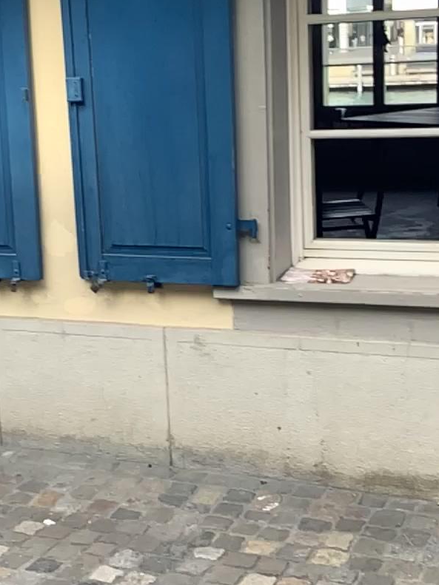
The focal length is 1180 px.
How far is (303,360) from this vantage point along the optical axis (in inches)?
150

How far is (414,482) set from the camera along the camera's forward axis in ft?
12.3

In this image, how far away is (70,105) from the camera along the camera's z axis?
387cm

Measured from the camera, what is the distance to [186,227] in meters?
3.82

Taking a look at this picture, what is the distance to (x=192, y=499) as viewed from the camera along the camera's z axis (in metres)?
3.76

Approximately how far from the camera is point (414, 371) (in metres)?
3.68

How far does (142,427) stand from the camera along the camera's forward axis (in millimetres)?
4088

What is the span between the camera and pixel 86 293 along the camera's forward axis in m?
4.01
